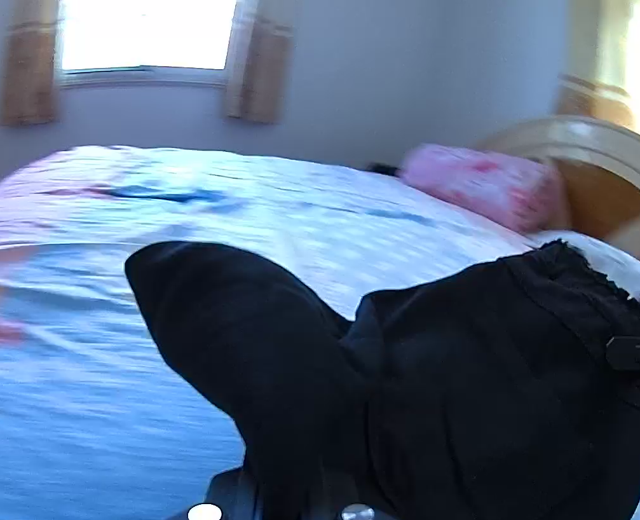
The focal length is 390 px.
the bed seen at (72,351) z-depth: 11.0 in.
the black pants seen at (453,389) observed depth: 6.3 in.
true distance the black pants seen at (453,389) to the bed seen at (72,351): 11.8 in.
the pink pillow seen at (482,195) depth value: 49.8 in.
